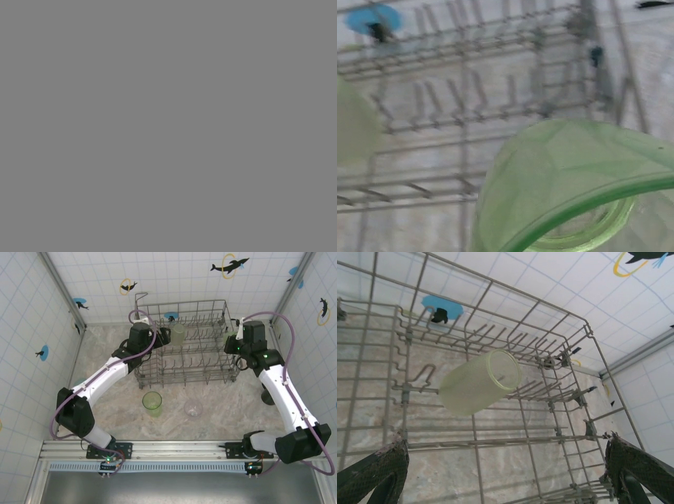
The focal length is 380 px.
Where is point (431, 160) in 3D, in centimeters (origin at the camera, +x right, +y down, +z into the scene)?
(-8.8, 4.1, 44.6)

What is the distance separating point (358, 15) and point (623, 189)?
561mm

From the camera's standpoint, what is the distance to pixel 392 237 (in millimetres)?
403

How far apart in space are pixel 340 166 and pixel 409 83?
0.151 m

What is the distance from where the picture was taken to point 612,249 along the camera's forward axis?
15.5cm

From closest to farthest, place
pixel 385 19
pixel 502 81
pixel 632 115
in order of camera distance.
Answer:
pixel 632 115 < pixel 502 81 < pixel 385 19

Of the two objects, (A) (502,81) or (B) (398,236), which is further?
(A) (502,81)

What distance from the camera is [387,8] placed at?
1.785ft

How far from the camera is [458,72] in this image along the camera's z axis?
50.7 centimetres

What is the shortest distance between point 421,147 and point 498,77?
12.9 cm

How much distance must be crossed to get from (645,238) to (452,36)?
0.462 metres

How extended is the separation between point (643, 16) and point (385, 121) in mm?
360

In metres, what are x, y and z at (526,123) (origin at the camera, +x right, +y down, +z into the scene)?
(0.022, -0.002, 0.436)

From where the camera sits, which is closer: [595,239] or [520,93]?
[595,239]

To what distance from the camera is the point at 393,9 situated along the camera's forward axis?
546 mm

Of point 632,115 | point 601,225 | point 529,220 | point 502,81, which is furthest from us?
point 502,81

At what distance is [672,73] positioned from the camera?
18.16 inches

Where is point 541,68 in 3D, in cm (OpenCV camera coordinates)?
(4.1, -6.7, 46.7)

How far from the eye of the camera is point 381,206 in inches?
16.63

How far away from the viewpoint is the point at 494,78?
48.4 cm

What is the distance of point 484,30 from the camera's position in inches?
20.79

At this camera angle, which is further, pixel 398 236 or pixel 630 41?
pixel 630 41

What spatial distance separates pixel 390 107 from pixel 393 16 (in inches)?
5.80
